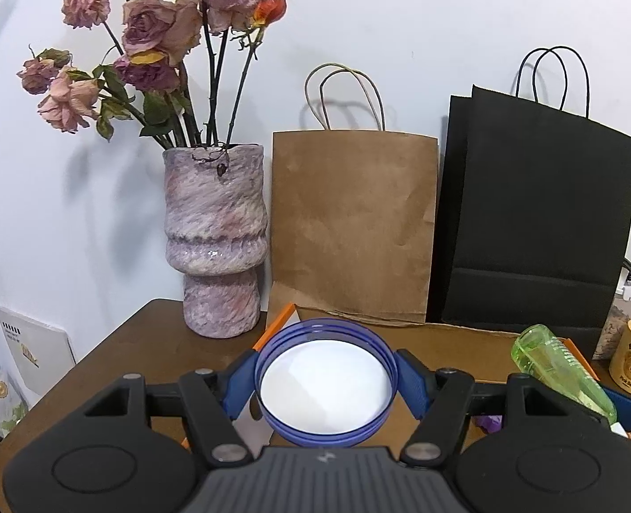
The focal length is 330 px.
The open cardboard box @ [445, 331] and the brown paper bag @ [352, 227]: which of them is farther from the lens?
Answer:
The brown paper bag
Which lies at the greater depth: pixel [281, 75] or the black paper bag @ [534, 222]?
Answer:
Pixel [281, 75]
which is deeper pixel [74, 391] or pixel [171, 14]
Answer:
Pixel [74, 391]
What's the camera's distance to the round blue lid @ [325, 391]? Measure in mm.
Answer:
132 millimetres
How far off is the green bottle @ [556, 371] from whoever took this picture? Measure in mm.
Answer:
140 millimetres
Need the closer of pixel [525, 51] and pixel [116, 152] to the camera.
Answer:
Pixel [525, 51]
how far is the green bottle @ [556, 371] from the black paper bag @ [534, 222] in real life
Measure in mm.
Answer:
229 millimetres
